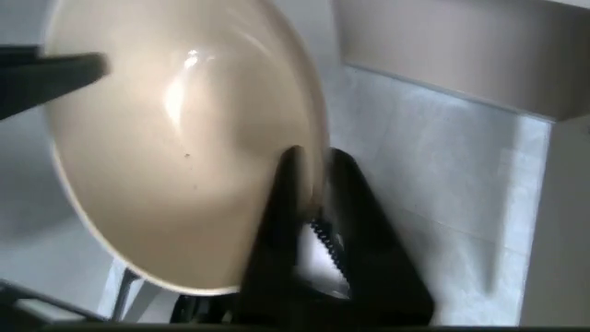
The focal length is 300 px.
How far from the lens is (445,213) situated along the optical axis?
0.649 meters

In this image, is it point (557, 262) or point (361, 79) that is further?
point (361, 79)

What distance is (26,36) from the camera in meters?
0.445

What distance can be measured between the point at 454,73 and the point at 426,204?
10.94 inches

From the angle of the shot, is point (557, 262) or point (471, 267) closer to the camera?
point (557, 262)

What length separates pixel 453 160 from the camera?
648mm

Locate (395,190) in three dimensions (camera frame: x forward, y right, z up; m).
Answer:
(0.679, 0.227, -0.056)

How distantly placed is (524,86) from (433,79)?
0.480 ft

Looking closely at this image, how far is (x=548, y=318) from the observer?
432 millimetres

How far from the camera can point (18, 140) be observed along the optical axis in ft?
1.606

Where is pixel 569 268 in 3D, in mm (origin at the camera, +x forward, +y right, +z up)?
(411, 378, -142)

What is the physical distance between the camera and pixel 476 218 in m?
0.633

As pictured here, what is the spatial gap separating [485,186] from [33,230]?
0.909m

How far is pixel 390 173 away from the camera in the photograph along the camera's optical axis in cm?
68.3

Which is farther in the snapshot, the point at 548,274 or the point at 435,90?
the point at 435,90

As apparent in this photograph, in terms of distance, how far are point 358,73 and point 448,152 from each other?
0.266 metres

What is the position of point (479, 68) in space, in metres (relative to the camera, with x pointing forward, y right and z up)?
(0.535, 0.332, 0.173)

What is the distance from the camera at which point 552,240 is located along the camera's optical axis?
0.454 meters

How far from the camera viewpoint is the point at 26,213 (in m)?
0.549

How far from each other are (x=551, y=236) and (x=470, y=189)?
190mm

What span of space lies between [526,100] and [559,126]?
0.064m
